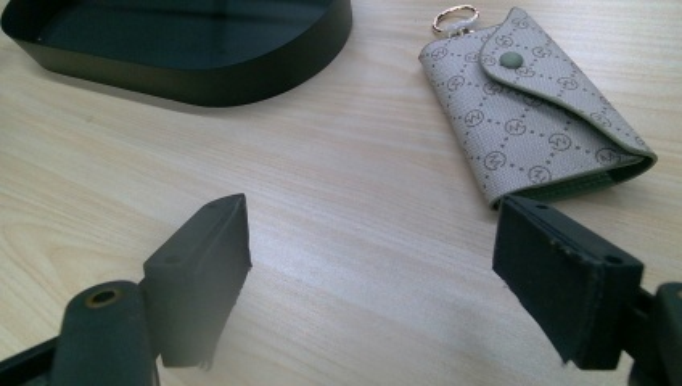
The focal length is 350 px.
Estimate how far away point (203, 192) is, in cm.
18.5
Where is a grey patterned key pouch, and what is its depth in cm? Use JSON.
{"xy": [552, 147], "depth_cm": 14.3}
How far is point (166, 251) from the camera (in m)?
0.068
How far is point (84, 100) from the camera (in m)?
0.246
